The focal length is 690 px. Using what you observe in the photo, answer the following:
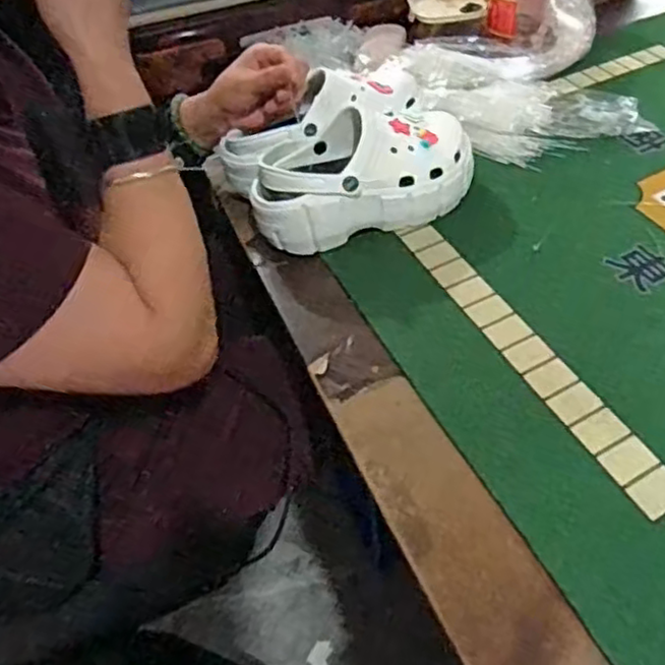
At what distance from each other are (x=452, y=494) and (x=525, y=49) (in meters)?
0.659

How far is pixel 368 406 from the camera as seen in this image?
577 millimetres

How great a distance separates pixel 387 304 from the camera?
0.652 m

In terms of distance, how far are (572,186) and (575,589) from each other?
17.06 inches

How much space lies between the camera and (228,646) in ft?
3.610

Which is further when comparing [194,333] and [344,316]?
[344,316]

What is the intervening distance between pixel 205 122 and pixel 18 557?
450 mm

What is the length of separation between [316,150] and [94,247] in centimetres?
28.7

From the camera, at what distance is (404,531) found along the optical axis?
503mm

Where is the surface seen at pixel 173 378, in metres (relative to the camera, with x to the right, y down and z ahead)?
(-0.119, 0.033, 0.549)

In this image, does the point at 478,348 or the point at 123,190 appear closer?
the point at 123,190

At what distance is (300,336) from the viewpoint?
0.633 metres

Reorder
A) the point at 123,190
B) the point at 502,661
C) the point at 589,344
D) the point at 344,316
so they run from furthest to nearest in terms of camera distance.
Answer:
the point at 344,316, the point at 589,344, the point at 123,190, the point at 502,661

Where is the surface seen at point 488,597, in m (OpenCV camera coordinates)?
(0.104, 0.173, 0.464)

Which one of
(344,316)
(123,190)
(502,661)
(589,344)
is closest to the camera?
(502,661)

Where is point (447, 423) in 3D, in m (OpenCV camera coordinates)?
(0.093, 0.072, 0.554)

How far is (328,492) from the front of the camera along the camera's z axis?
1181 millimetres

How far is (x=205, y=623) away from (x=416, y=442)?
0.703 meters

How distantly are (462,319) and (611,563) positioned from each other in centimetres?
24.1

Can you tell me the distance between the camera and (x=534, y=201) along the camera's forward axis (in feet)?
2.329

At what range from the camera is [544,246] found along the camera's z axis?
668 millimetres

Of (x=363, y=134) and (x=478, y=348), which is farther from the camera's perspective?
(x=363, y=134)

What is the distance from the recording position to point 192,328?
0.544 meters
